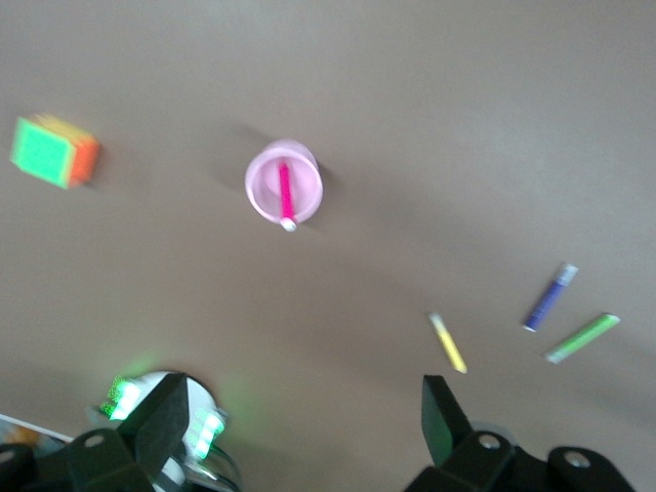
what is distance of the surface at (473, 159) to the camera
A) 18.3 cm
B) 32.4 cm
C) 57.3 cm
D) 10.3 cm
C)
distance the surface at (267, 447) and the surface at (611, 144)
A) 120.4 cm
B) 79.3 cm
B)
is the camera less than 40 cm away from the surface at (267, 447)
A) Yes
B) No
B)
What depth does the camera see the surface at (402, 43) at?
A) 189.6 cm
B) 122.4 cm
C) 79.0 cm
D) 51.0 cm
D)
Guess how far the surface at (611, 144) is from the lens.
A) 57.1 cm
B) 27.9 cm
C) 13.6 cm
A)
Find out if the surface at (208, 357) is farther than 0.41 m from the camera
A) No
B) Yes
B)
